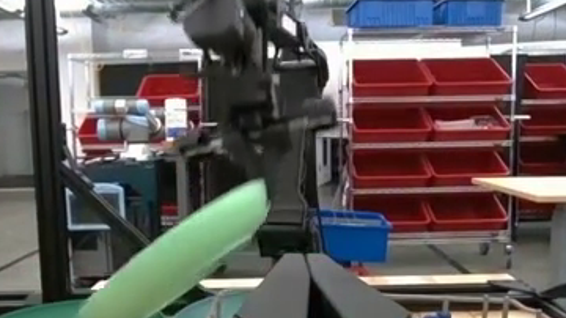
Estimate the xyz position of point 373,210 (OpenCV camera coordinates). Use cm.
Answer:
(65.8, 37.8, 375.1)

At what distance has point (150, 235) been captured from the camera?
8.854 ft

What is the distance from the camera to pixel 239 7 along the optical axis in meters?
0.519

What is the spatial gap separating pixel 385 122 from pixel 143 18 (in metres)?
2.827

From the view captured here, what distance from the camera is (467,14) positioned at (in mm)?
3686

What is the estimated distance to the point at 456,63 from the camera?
3.855 meters

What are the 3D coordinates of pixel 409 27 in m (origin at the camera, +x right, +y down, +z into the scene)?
(0.892, -0.929, 3.694)

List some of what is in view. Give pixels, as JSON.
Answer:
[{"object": "plate", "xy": [178, 260]}]

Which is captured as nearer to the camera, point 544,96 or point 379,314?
point 379,314

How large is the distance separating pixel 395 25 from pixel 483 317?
10.782ft

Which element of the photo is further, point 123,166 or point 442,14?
point 442,14

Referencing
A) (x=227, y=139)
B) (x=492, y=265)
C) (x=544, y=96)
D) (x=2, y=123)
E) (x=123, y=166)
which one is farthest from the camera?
(x=2, y=123)

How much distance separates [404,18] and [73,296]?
3.378 meters

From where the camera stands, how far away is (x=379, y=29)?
3724 millimetres

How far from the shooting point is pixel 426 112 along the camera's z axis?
3798 mm

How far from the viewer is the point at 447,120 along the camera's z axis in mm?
3857

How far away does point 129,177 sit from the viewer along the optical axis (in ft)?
8.627

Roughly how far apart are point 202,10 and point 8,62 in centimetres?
536.4
